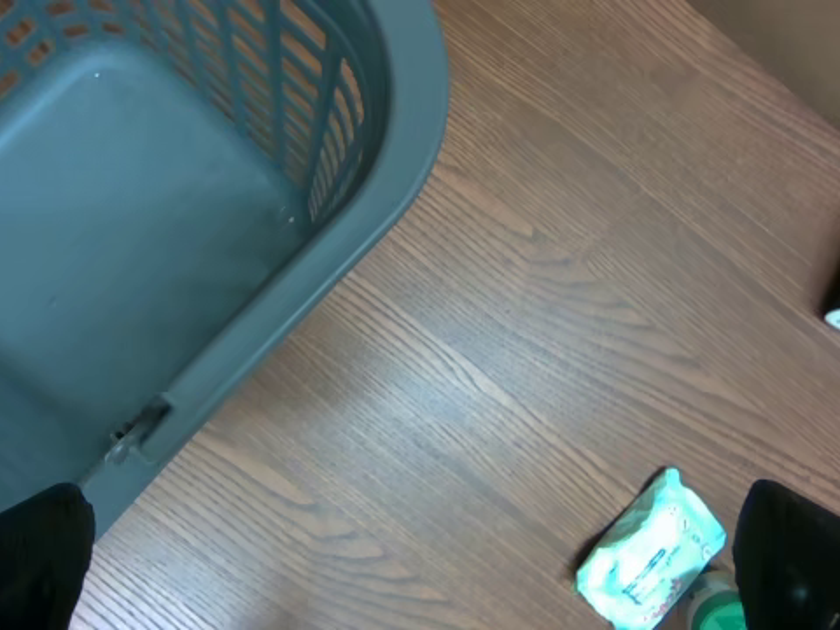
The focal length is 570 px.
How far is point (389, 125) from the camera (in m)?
0.184
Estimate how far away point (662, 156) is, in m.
0.495
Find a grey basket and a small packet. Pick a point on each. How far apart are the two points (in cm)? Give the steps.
Grey basket: at (130, 165), depth ≈ 43.5 cm
Small packet: at (650, 557), depth ≈ 44.6 cm
Offset in the image plane ≈ 50.9 cm
Depth offset = 44.6 - 43.5 = 1.1 cm
Total distance = √(offset in the image plane² + depth offset²) = √(50.9² + 1.1²) = 50.9 cm
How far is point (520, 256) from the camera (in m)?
0.475
